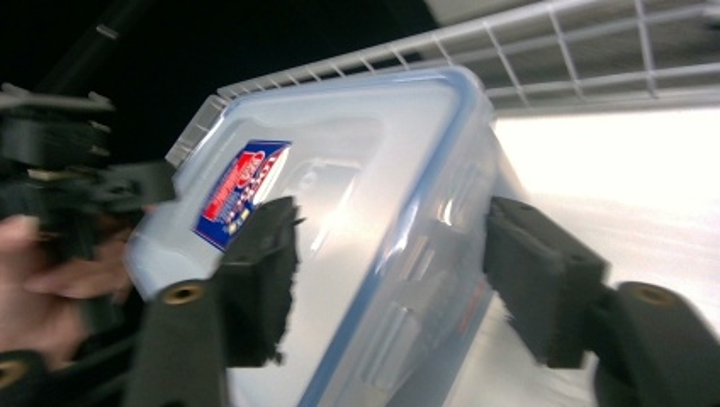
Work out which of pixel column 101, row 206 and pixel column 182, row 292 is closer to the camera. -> Pixel column 182, row 292.
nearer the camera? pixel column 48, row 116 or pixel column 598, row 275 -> Pixel column 598, row 275.
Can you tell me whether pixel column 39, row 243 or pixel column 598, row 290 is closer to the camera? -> Pixel column 598, row 290.
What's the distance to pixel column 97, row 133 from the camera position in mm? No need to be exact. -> 277 mm.
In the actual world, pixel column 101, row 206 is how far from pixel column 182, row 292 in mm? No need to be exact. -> 199 mm.
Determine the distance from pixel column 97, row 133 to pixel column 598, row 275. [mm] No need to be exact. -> 327 mm.
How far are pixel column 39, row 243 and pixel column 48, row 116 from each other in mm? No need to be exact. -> 87 mm.
